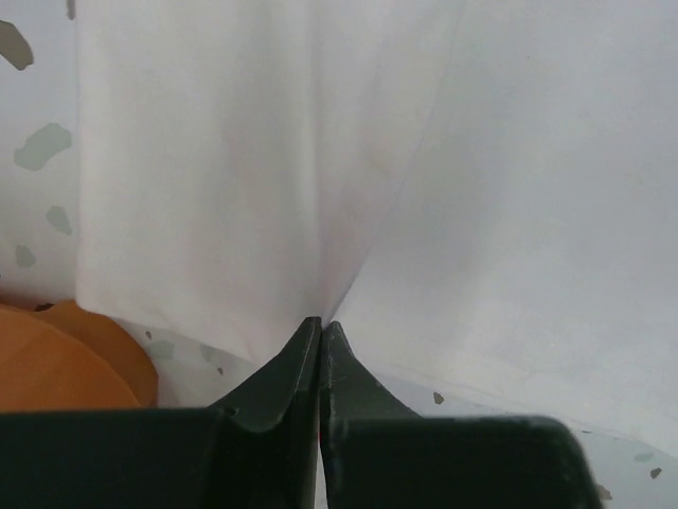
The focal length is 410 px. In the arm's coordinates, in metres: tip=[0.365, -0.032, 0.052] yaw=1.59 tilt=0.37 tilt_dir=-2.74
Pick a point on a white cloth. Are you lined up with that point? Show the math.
White cloth: pixel (252, 129)
Where the gripper would land: (339, 268)
Offset right in the image ≈ -0.034 m
Offset up in the image ≈ 0.060 m
Image right, in the arm's axes = (cos(yaw), sin(yaw)) = (cos(1.59), sin(1.59)) = (-0.019, 1.000)
Image up, in the arm's axes = (-sin(yaw), cos(yaw)) = (-1.000, -0.019)
Move = offset right × image right + offset up × image up = -0.034 × (-0.019, 1.000) + 0.060 × (-1.000, -0.019) = (-0.059, -0.035) m
Target = tip + move = (0.365, -0.032) + (-0.059, -0.035) = (0.306, -0.067) m
Length of the move = √((-0.059)² + (-0.035)²) = 0.069 m
Lined up (within 0.02 m)? 0.069 ≥ 0.02, so no
